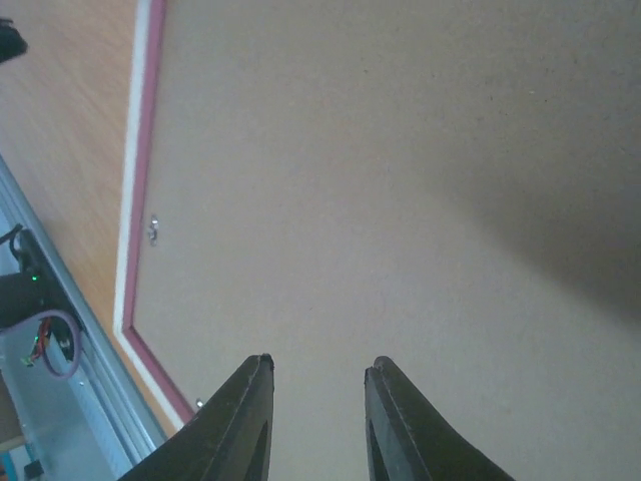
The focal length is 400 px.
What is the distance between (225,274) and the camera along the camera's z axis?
233 millimetres

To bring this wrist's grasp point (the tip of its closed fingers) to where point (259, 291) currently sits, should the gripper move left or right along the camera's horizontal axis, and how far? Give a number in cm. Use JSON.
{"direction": "left", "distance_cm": 3.2}

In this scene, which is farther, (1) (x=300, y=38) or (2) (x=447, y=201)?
(1) (x=300, y=38)

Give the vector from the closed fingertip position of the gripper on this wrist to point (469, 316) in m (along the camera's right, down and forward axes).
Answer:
(0.052, -0.007, 0.041)

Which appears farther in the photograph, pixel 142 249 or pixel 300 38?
pixel 142 249

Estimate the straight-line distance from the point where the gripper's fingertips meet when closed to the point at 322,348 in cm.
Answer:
9.4

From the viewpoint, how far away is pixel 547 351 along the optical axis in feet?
0.396

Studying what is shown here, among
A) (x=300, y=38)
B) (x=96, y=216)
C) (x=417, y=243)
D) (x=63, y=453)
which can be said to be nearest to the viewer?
(x=417, y=243)

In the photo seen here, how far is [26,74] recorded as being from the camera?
1.469 ft

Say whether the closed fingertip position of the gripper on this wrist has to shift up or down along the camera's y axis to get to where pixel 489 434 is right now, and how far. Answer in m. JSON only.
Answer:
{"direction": "down", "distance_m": 0.035}

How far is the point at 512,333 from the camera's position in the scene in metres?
0.127

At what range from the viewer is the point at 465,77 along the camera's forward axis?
0.411ft

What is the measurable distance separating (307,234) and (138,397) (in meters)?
0.293

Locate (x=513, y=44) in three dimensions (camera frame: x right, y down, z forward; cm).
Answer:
(5.8, -5.7, 11.5)

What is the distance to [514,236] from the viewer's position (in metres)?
0.122

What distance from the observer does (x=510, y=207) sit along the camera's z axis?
122 mm

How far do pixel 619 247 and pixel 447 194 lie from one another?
0.051 metres

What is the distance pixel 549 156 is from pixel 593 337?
53 millimetres

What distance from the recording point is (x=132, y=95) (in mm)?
261

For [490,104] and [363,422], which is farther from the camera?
[363,422]

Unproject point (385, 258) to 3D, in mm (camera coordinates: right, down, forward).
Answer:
(27, 8, 156)

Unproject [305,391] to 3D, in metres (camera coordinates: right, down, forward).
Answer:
(-0.006, 0.078, 0.200)

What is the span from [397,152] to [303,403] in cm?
13.4

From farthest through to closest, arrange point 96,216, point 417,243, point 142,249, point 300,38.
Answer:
1. point 96,216
2. point 142,249
3. point 300,38
4. point 417,243

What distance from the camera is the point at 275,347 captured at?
0.690 feet

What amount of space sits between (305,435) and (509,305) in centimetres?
13.3

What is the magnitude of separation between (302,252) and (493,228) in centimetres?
8.8
